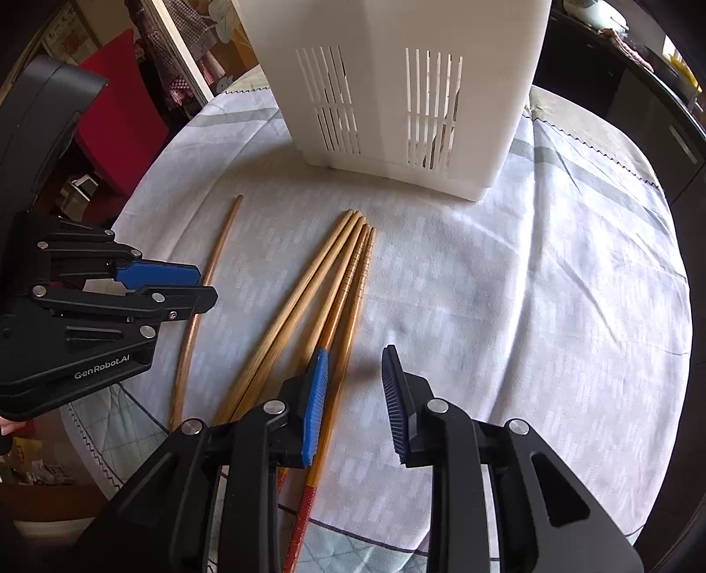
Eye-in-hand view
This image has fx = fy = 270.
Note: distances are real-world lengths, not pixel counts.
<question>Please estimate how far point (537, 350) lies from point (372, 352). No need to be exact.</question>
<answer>9 cm</answer>
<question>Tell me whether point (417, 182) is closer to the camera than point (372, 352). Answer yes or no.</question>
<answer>no</answer>
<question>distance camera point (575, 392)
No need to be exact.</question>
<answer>11 cm</answer>
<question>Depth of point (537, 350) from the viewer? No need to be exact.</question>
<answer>12 cm</answer>
